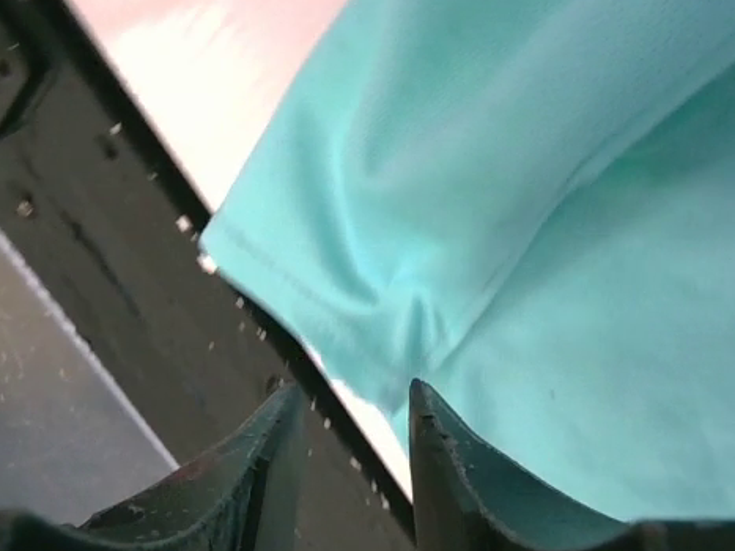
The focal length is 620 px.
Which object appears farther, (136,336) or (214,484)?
(136,336)

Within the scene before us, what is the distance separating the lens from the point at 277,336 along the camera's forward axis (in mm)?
252

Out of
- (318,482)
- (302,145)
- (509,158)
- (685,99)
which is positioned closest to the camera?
(685,99)

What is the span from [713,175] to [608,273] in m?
0.04

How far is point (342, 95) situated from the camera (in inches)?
7.41

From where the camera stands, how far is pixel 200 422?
298 millimetres

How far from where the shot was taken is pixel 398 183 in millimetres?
186

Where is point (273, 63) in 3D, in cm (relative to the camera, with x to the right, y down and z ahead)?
(-2.9, -6.6, 19.7)

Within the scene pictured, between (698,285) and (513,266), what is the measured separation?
1.98 inches

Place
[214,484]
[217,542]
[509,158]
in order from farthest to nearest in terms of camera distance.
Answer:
1. [509,158]
2. [214,484]
3. [217,542]

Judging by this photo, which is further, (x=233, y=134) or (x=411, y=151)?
(x=233, y=134)

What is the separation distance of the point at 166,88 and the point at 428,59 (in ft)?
0.34

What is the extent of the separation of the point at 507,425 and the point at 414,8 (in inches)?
5.41

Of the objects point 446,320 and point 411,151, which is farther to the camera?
point 446,320

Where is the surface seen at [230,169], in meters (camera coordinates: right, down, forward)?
(-0.049, -0.038, 0.224)

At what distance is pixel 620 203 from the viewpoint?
164mm

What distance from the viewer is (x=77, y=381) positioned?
33.9 centimetres

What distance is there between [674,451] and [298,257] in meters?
0.14

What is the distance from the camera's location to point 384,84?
0.581 ft

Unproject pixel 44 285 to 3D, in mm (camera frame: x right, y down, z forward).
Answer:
(-161, 5, 306)

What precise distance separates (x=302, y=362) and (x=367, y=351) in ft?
0.12

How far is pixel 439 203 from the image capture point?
0.18 metres

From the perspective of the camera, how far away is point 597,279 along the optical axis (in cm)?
17.6
